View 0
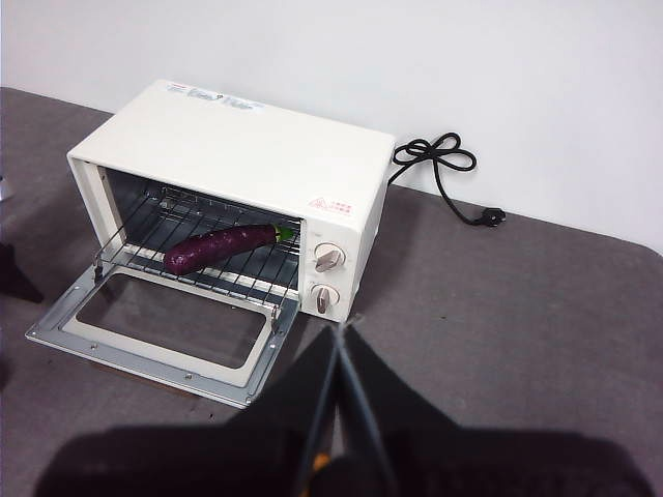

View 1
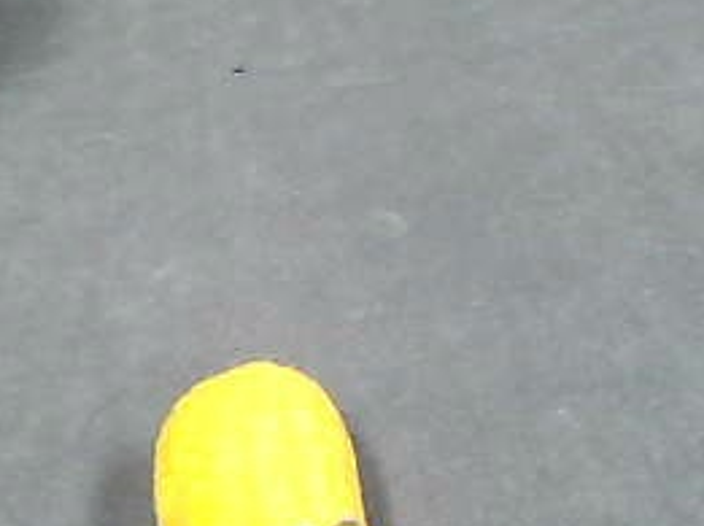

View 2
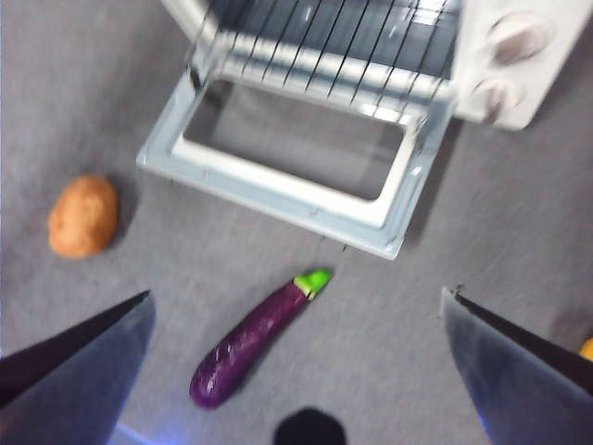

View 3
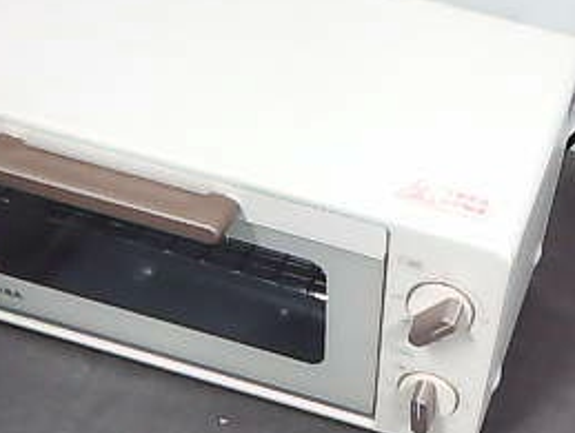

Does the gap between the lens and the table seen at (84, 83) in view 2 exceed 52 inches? no
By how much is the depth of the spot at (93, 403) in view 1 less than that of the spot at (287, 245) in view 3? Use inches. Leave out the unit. 8.3
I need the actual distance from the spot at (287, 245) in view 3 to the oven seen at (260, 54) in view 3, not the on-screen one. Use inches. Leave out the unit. 5.0
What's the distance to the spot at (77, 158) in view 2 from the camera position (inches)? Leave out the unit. 20.5
